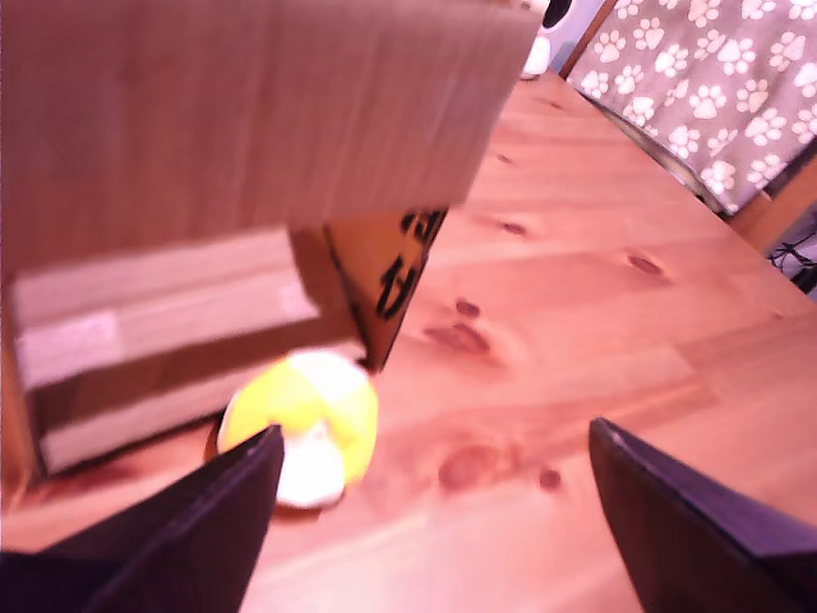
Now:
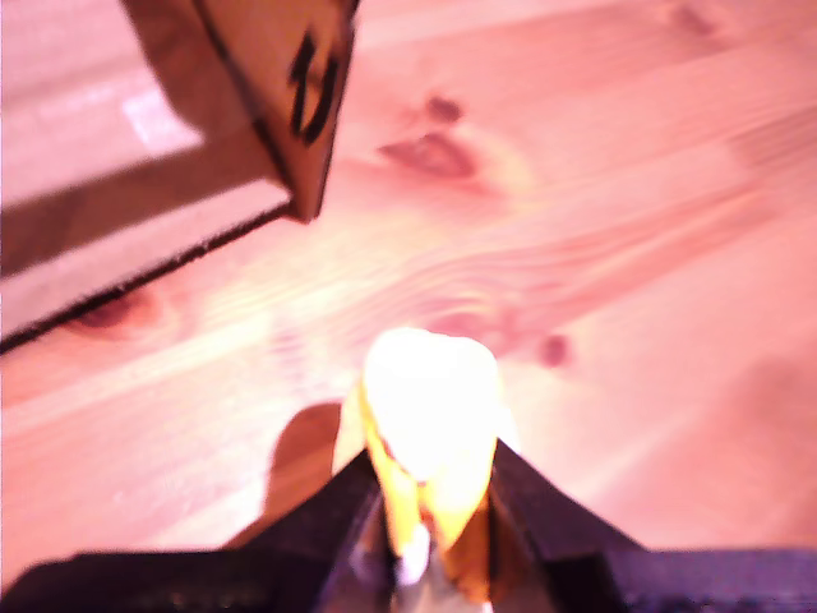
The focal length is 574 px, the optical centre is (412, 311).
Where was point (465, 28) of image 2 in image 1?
[482, 259]
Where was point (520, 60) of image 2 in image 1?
[520, 282]
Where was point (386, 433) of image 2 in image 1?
moved
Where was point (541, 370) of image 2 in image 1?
[543, 494]
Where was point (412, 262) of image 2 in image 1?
[445, 406]
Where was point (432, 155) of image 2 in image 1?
[459, 337]
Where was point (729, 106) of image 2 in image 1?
[676, 323]
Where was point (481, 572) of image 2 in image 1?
moved
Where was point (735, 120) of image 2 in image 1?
[681, 333]
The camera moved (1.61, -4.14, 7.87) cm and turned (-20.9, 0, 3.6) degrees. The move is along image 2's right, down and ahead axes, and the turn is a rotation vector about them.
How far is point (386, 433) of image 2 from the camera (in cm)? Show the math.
Same point in image 1: it moved, so can't triangulate
Estimated depth: about 9.1 cm
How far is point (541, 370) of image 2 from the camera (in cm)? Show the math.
Same point in image 1: (543, 494)
Lens distortion: small
With the camera's turn undone = (543, 494) rotated by (20.9, 0, -3.6) degrees = (542, 271)
Disparity in y = 271 - 370 = -99 px
Pixels from centre = 271 - 311 = -40 px
Depth = (focal length * move down - pixels from centre * move ahead) / disparity = (574 * (-4.14) - (-40) * 7.87) / (-99) = (-2376.36 - (-314.8)) / (-99) = -2061.56 / (-99) = 20.8 cm
